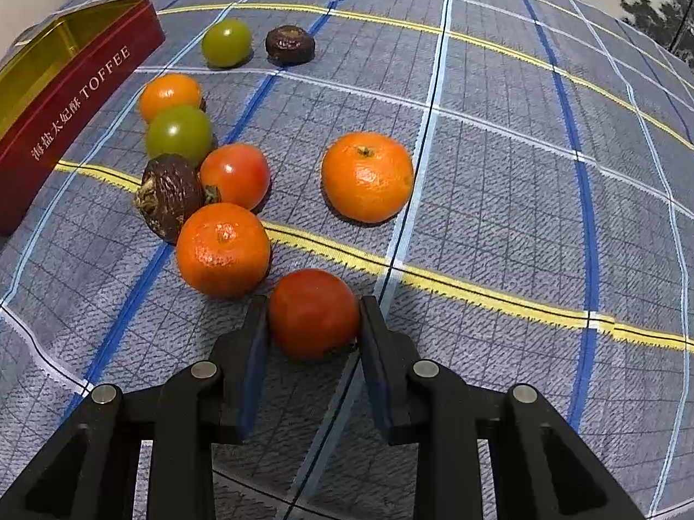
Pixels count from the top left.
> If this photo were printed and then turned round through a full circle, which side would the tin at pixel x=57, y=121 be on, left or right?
Left
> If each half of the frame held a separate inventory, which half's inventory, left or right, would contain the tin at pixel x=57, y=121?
Left
